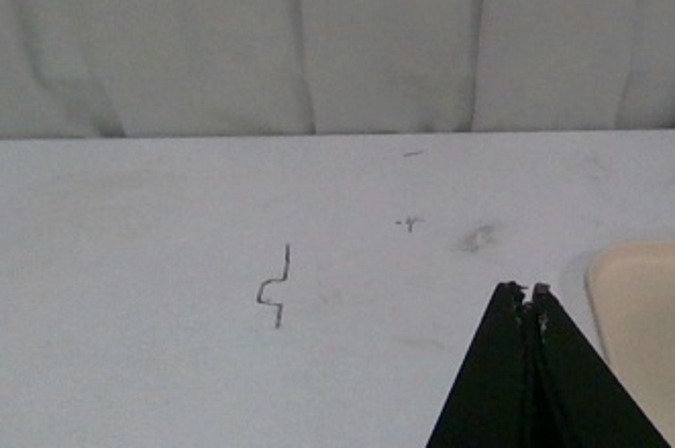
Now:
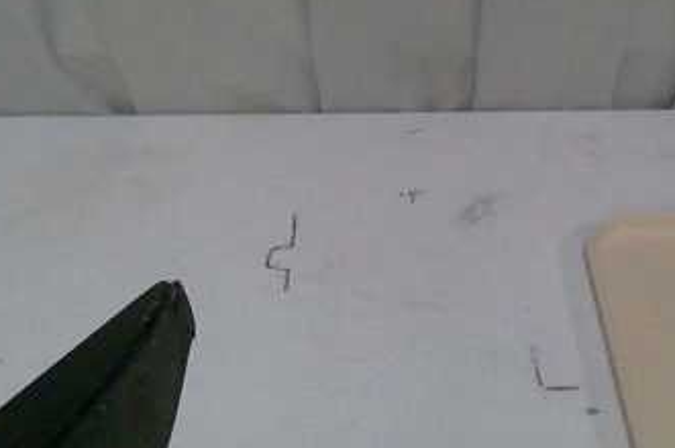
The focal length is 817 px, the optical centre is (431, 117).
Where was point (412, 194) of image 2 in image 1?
[410, 222]
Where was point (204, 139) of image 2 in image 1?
[195, 163]
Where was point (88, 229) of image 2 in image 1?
[73, 261]
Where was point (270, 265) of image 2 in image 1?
[262, 300]
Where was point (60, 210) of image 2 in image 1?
[44, 241]
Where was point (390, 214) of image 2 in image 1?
[386, 244]
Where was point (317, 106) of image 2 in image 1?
[311, 128]
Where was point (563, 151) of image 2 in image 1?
[566, 175]
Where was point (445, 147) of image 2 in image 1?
[443, 171]
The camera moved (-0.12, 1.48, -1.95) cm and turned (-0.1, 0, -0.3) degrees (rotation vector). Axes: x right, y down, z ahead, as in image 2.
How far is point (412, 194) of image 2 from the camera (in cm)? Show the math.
Same point in image 1: (410, 222)
Lens distortion: small
With the camera's turn undone = (410, 222) rotated by (0.1, 0, 0.3) degrees = (409, 220)
Parallax in y = 220 - 194 = 26 px
Pixels from centre = 220 - 117 = 103 px
Depth = (focal length · move down - pixels from centre · move ahead) / parallax = (817 · 1.48 - 103 · (-1.95)) / 26 = (1209.16 - (-200.85)) / 26 = 1410.01 / 26 = 54.2 cm
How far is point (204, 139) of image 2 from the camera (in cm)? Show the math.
Same point in image 1: (195, 163)
Lens distortion: small
With the camera's turn undone = (195, 163) rotated by (0.1, 0, 0.3) degrees = (195, 160)
Parallax in y = 160 - 139 = 21 px
Pixels from centre = 160 - 117 = 43 px
Depth = (focal length · move down - pixels from centre · move ahead) / parallax = (817 · 1.48 - 43 · (-1.95)) / 21 = (1209.16 - (-83.85)) / 21 = 1293.01 / 21 = 61.6 cm
